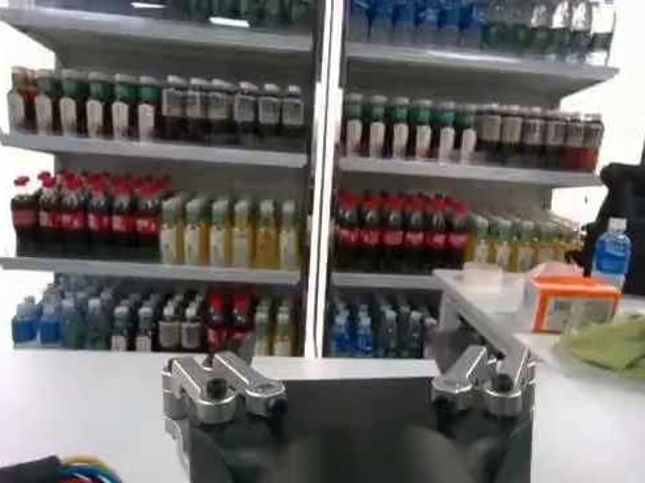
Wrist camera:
the point at (599, 309) camera depth (meters):
0.8
the point at (233, 257)/the point at (259, 190) farther from lens:
point at (259, 190)
the point at (284, 227)–the point at (25, 289) distance (meters):
1.4
depth to the point at (392, 339) (meters):
1.4
estimated 3D distance, the point at (259, 190) to the point at (233, 257) (meters):
0.4
the point at (25, 289) z distance from camera (meters):
2.0
line length the point at (386, 121) to the point at (392, 339) (meters):
0.7
